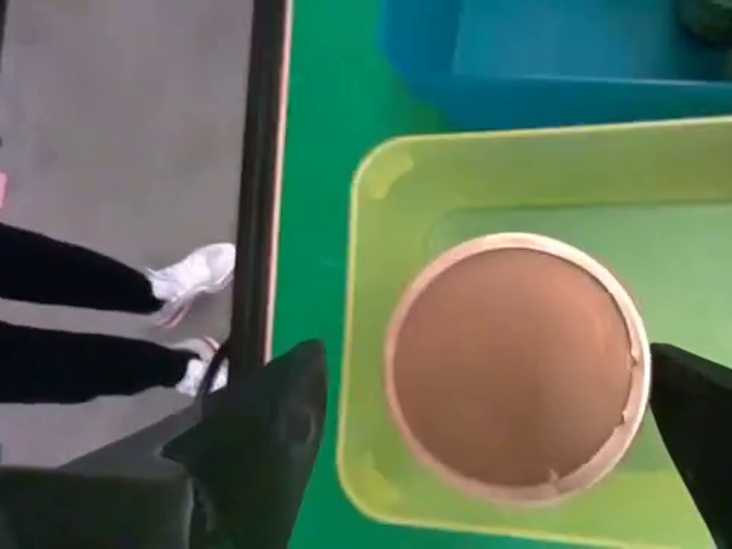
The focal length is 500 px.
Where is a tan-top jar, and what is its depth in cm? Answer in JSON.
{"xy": [513, 366], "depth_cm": 9.4}
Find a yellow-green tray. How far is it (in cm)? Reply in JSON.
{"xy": [394, 183], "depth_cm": 18.9}
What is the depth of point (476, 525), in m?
0.148
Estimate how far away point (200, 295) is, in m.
1.129
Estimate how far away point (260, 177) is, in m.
0.260
